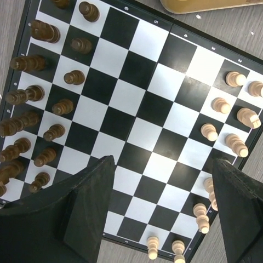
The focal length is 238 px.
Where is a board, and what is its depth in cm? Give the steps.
Position in the image: (153, 109)
Edge pixels: (6, 83), (245, 161)
Size in the image = sqrt((245 - 6)^2 + (161 - 83)^2) = 251 px
Actual size ≈ 28.2 cm
Distance = focal length * actual size / size in the image = 238 * 28.2 / 251 = 26.7 cm
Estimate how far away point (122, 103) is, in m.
0.261
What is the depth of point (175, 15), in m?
0.246
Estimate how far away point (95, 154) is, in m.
0.276
